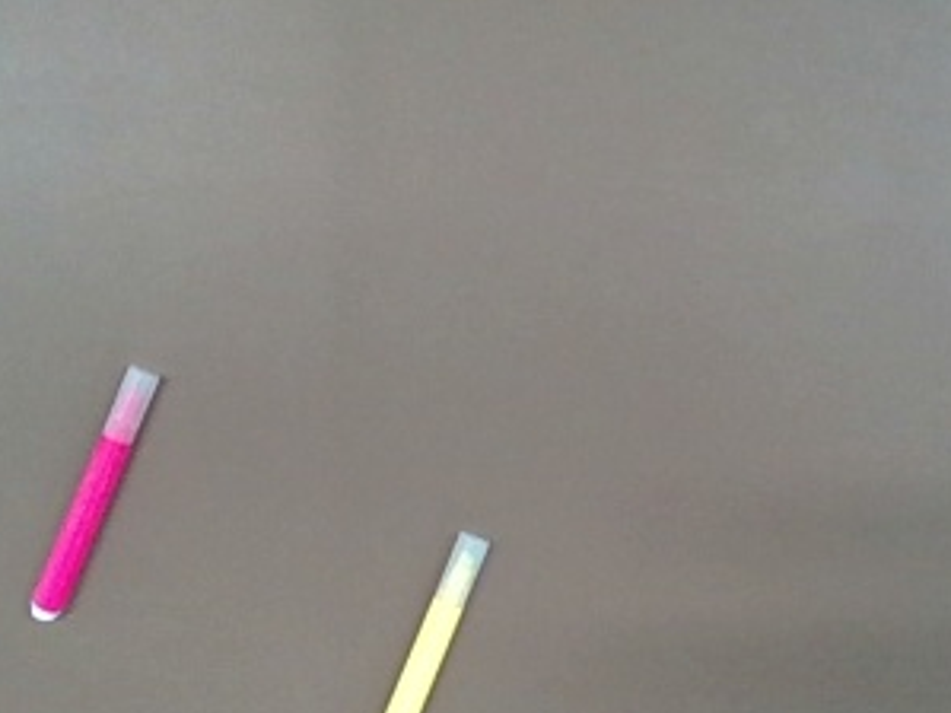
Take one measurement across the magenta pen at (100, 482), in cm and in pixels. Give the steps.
Actual size ≈ 13.2 cm
Edge pixels: (43, 618), (147, 372)
Size in pixels = √((147 - 43)² + (618 - 372)²) = 267 px
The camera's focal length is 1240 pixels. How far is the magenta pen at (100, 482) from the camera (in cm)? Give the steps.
Distance from the camera = focal length · actual size / size in pixels = 1240 · 13.2 / 267 = 61.3 cm
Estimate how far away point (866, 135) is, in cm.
58.5
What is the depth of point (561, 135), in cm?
58.3
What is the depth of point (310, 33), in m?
0.575
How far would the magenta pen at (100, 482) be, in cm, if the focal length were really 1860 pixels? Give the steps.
Distance from the camera = focal length · actual size / size in pixels = 1860 · 13.2 / 267 = 92.0 cm
